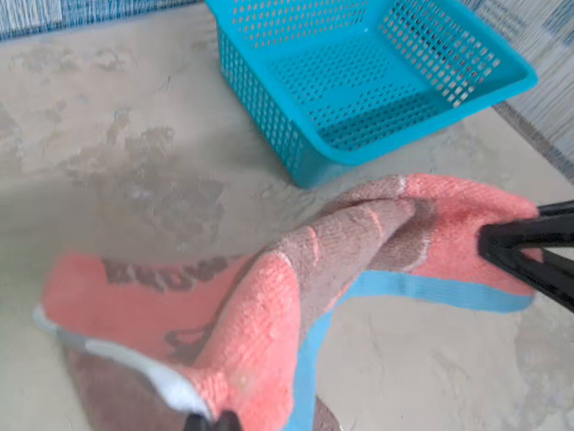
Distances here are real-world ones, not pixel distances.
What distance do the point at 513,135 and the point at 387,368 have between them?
1.325 ft

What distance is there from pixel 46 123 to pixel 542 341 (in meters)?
0.56

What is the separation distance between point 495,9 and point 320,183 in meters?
0.43

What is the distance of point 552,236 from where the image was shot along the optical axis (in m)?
0.20

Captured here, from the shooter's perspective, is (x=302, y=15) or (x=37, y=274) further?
(x=302, y=15)

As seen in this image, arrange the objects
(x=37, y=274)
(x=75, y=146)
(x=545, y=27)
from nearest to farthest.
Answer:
(x=37, y=274) → (x=75, y=146) → (x=545, y=27)

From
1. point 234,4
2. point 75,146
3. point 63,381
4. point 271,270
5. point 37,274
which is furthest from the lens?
point 234,4

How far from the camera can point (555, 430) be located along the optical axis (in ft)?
1.54

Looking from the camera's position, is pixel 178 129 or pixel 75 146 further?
pixel 178 129

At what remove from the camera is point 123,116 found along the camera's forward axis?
467 millimetres

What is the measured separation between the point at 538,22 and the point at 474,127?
16.8cm

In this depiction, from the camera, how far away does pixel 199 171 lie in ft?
1.53

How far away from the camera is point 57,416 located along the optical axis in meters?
0.33

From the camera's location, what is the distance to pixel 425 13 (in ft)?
2.06

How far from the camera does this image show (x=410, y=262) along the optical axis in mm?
229

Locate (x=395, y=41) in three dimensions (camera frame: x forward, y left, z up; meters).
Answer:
(0.671, -0.161, 0.252)

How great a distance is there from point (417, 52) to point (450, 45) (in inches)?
1.92

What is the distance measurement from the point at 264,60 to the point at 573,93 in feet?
1.42

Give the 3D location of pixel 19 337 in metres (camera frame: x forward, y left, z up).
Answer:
(0.337, 0.216, -0.091)

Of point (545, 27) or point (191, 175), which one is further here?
point (545, 27)

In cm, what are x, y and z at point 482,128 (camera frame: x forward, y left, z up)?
(66.1, -26.8, 12.2)

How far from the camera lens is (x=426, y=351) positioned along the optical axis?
1.513ft

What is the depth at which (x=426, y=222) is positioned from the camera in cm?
21.8
